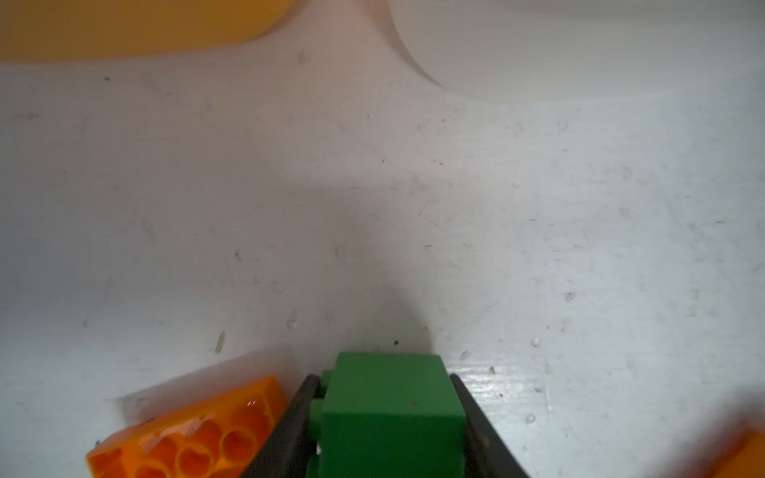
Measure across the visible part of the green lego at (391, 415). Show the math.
Physical span ~ 4.2 cm
Edges: (310, 415), (465, 415)
Span in pixels = 465 - 310 = 155 px
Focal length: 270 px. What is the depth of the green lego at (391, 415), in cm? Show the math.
Distance = focal length * physical span / span in pixels = 270 * 4.2 / 155 = 7.3 cm
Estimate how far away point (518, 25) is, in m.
0.097
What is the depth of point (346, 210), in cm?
10.3
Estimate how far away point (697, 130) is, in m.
0.103
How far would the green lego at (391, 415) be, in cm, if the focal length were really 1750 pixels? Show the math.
Distance = focal length * physical span / span in pixels = 1750 * 4.2 / 155 = 47.4 cm
